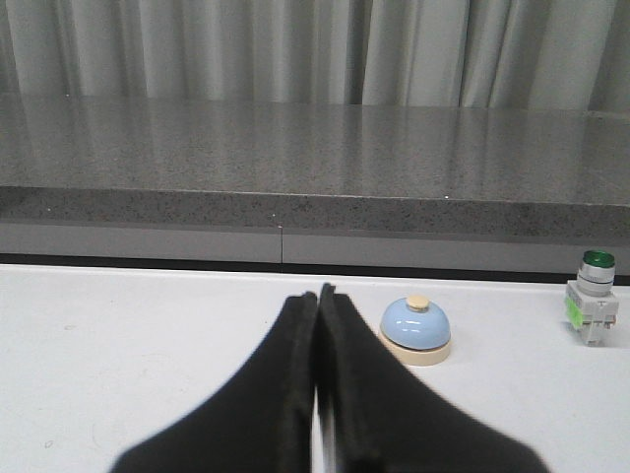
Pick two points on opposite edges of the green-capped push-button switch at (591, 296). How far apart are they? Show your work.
Physical size ≈ 8.8 cm
Edge pixels: (591, 250), (591, 346)
Apparent size = 346 - 250 = 96 px
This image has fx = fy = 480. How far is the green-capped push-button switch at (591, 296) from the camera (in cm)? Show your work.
Distance from the camera = focal length * physical size / apparent size = 480 * 8.8 / 96 = 44.0 cm
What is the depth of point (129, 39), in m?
1.086
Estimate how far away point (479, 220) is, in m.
0.511
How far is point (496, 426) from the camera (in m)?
0.347
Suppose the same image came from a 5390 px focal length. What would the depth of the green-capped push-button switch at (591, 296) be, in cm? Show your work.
Distance from the camera = focal length * physical size / apparent size = 5390 * 8.8 / 96 = 494.1 cm
